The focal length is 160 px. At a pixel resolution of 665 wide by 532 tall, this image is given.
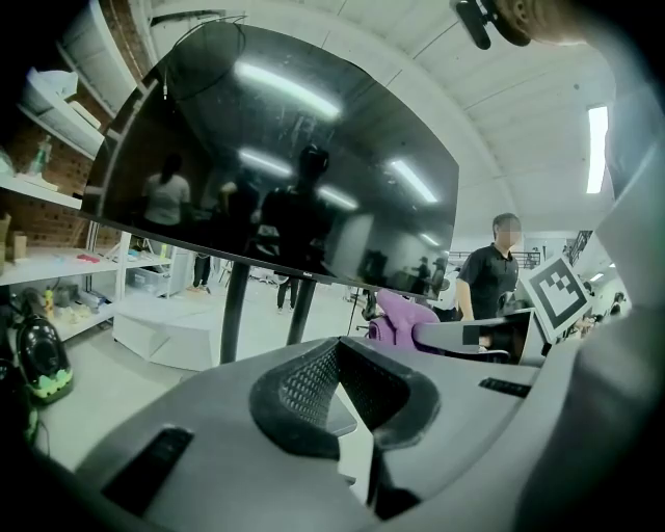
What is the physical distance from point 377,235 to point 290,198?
9.65 inches

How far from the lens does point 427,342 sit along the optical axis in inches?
5.74

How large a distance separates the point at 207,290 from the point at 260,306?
109.2 cm

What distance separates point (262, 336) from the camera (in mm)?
1796

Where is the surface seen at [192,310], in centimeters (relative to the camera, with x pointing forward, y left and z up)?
(105.7, 122.6, -42.2)

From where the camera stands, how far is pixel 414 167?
45.3 centimetres

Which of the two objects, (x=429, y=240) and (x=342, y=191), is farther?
(x=429, y=240)

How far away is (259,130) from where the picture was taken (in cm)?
25.7

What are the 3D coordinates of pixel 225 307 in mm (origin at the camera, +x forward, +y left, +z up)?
(370, 295, -124)

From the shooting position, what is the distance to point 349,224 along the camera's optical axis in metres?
0.379

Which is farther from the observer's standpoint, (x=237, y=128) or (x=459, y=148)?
(x=459, y=148)

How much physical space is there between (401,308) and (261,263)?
0.268m

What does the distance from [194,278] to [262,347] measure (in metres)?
2.089

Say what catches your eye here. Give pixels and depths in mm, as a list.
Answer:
- cloth (399,316): 179 mm
- big black TV screen (280,177): 294 mm

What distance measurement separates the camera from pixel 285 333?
2065 millimetres

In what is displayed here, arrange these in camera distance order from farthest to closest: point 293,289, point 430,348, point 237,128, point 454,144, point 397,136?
point 293,289 > point 454,144 > point 397,136 > point 237,128 > point 430,348

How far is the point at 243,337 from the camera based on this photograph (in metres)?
1.610

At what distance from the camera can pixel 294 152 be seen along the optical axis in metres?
0.298
